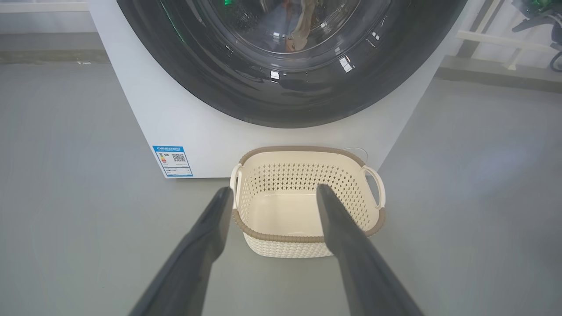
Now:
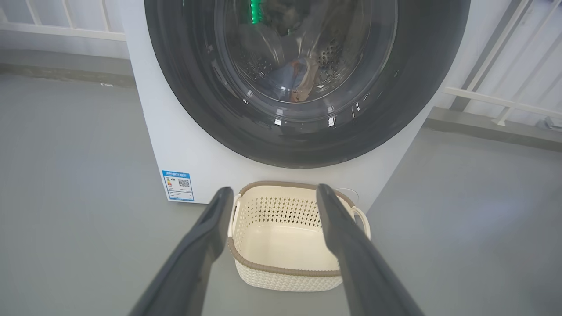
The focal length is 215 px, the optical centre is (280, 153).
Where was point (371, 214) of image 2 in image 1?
[383, 171]
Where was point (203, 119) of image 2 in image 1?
[186, 81]
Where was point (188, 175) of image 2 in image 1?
[181, 148]
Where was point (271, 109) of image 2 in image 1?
[265, 60]
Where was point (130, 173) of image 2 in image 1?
[122, 153]
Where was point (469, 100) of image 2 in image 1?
[477, 43]
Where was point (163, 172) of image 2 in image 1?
[154, 147]
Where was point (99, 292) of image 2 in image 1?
[106, 277]
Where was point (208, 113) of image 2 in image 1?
[191, 72]
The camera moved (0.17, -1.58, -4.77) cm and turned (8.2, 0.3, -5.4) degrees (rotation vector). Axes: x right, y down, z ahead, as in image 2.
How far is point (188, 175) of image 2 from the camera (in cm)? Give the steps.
In image 1: (181, 148)
Lens distortion: small
Without the rotation = (181, 148) rotated by (-8.2, -0.3, 5.4) degrees = (179, 169)
Disparity in x = 179 − 188 = -9 px, too small to triangulate
Estimated depth ≈ 52.4 cm
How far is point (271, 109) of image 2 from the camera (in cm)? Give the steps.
In image 1: (265, 60)
Lens distortion: small
Without the rotation = (265, 60) rotated by (-8.2, -0.3, 5.4) degrees = (272, 94)
Disparity in y = 94 − 109 = -15 px
Pixels from centre = 94 − 153 = -59 px
Depth = (focal length × move down − pixels from centre × move ahead) / disparity = (215 × (-1.58) − (-59) × (-4.77)) / (-15) = (-339.7 − 281.43) / (-15) = -621.13 / (-15) = 41.4 cm
